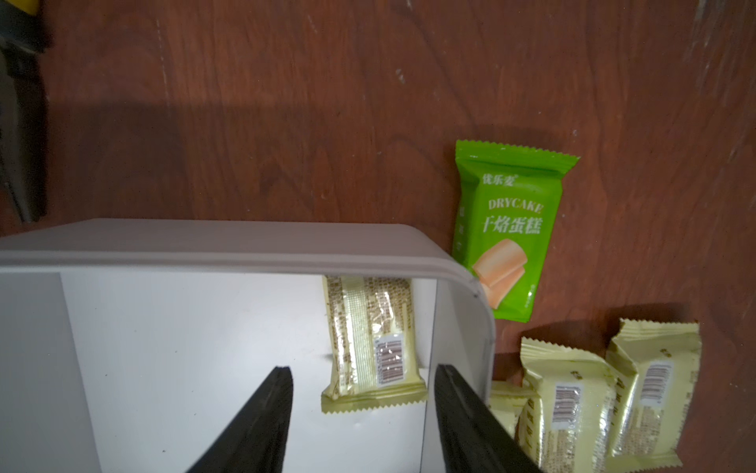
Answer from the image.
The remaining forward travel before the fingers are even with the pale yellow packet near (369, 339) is 31 mm.
